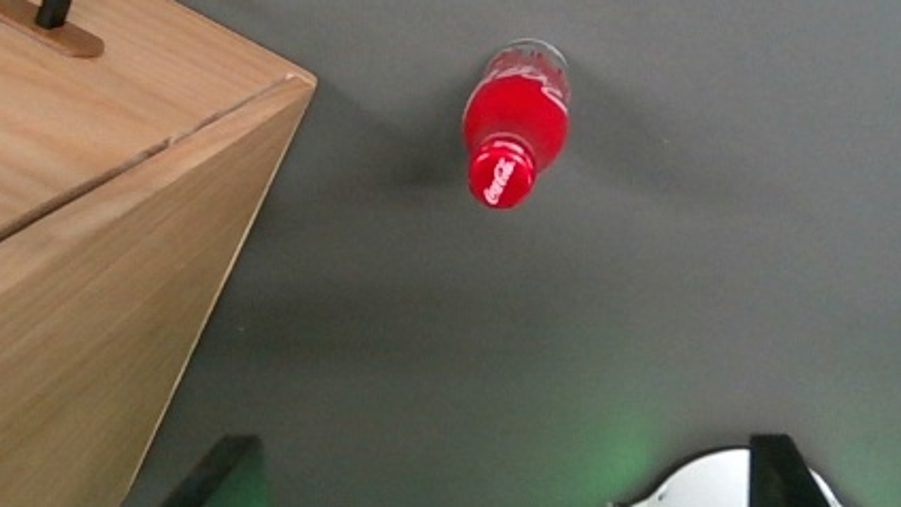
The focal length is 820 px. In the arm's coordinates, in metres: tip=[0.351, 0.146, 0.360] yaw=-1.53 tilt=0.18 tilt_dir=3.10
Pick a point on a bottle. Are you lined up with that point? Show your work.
Bottle: at (518, 105)
Spot straight below the gripper: (534, 141)
Gap right in the image ~ -0.009 m
Gap up in the image ~ 0.009 m
Image right, in the arm's axes = (cos(yaw), sin(yaw)) = (cos(-1.53), sin(-1.53)) = (0.041, -0.999)
Image up, in the arm's axes = (-sin(yaw), cos(yaw)) = (0.999, 0.041)
Move = gap right * image right + gap up * image up = -0.009 * (0.041, -0.999) + 0.009 * (0.999, 0.041) = (0.009, 0.009) m
Target = tip + move = (0.351, 0.146) + (0.009, 0.009) = (0.360, 0.155) m
Distance to move = sqrt(0.009**2 + 0.009**2) = 0.013 m
Lined up (within 0.02 m)? 0.013 < 0.02, so yes
